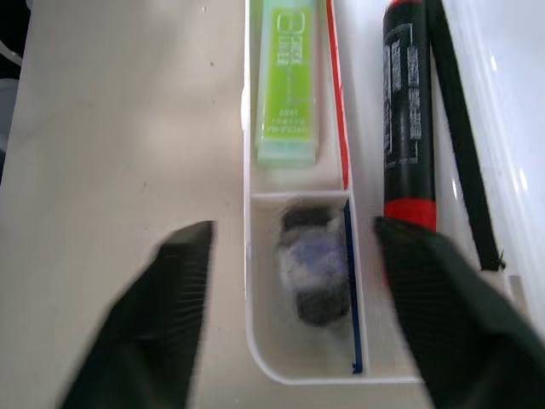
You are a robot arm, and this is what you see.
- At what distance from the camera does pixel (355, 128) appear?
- 5.9 in.
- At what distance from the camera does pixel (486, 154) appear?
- 4.5 in.
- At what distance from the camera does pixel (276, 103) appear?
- 5.5 in.
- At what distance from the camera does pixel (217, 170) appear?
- 6.4 in.
